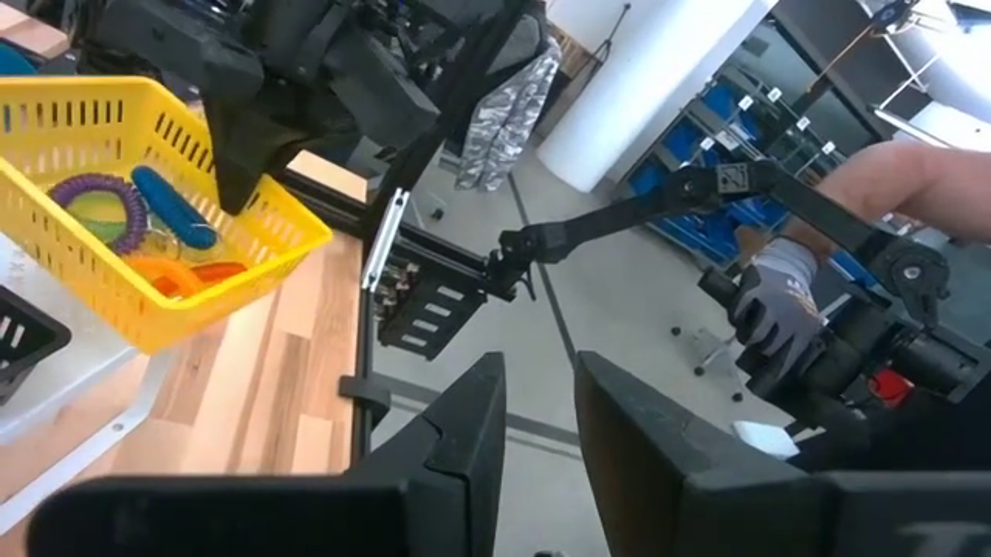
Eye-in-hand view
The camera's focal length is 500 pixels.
Identify whether the yellow basket seen at (84,124) is left or right of the gripper in the image.
left
Tell me the gap between the fingertips and the black basket seen at (36,334). [inches]
9.9
how far in front of the tool tip is the yellow basket seen at (84,124), along the approach
[inches]
7.8
